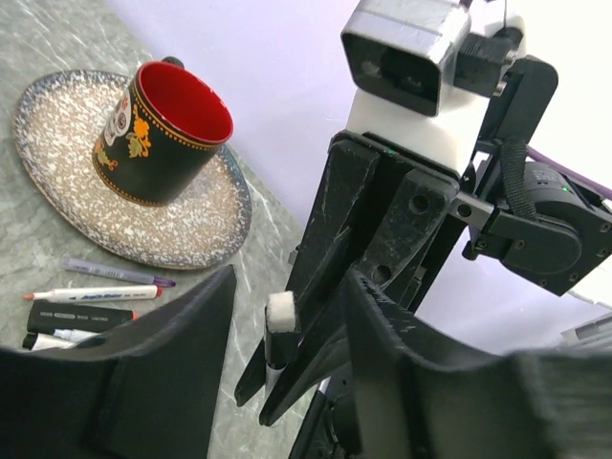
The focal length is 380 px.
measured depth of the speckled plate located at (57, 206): 31.9 centimetres
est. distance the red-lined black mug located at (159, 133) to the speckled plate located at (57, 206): 10.7 centimetres
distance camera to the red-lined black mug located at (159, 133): 33.5 centimetres
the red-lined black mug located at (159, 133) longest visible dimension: 14.7 centimetres
